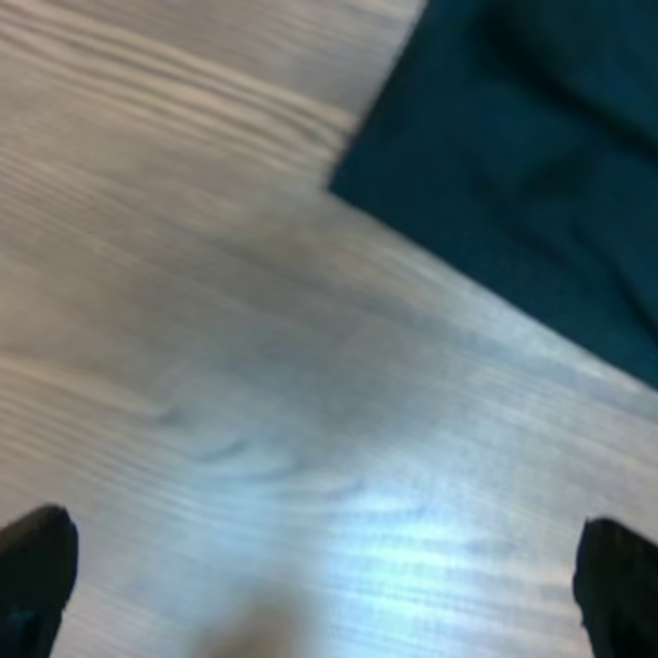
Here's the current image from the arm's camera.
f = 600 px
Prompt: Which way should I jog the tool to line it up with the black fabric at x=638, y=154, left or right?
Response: right

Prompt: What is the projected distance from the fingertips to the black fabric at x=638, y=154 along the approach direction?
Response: ~17.9 cm

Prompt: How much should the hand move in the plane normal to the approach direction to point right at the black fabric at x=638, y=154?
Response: 12.7 cm to the right, 3.0 cm up

